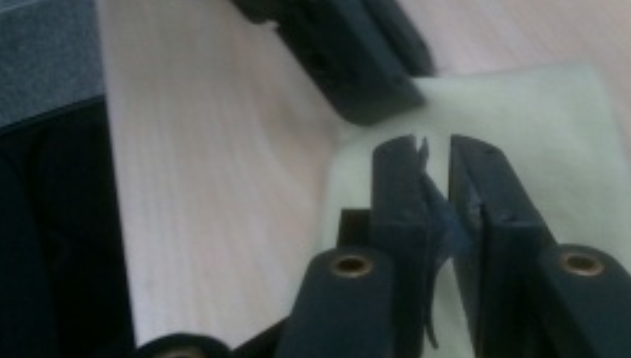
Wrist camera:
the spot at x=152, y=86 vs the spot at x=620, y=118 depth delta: 4cm
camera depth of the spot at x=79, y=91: 107cm
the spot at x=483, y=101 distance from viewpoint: 15cm
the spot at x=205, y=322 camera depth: 15cm
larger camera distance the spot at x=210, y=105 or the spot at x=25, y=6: the spot at x=25, y=6
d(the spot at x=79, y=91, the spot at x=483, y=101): 105cm
